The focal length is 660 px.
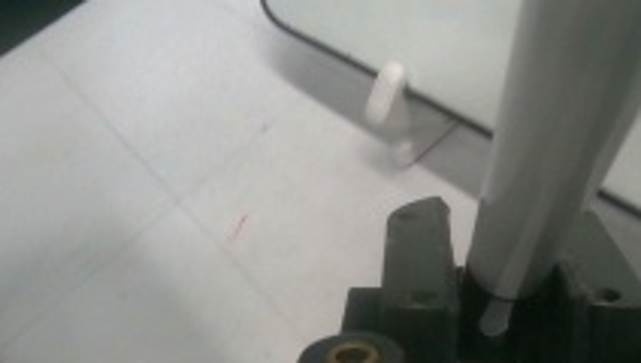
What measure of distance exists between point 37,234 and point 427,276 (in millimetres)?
281

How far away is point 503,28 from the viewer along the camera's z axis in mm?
196

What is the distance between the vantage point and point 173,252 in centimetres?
27.6

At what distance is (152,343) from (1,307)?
0.295 ft

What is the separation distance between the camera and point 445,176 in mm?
237

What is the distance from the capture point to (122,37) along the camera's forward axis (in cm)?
42.2

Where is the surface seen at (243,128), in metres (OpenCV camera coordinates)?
(-0.034, -0.024, 0.312)

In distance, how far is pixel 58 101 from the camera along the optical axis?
0.40 m

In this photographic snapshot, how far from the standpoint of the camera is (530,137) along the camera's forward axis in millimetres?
58

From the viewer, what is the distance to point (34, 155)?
1.220 feet

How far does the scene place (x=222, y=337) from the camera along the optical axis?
9.27 inches

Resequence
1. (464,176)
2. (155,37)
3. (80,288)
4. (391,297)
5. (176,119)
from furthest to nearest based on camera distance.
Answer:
(155,37) → (176,119) → (80,288) → (464,176) → (391,297)

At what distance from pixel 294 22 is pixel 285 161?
2.33 inches

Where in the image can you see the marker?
(606, 49)

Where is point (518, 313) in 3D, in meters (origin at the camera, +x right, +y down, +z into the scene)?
(0.027, 0.018, 0.087)

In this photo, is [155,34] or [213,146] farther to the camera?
[155,34]

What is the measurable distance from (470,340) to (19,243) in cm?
28.2

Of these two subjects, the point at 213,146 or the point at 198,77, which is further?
the point at 198,77
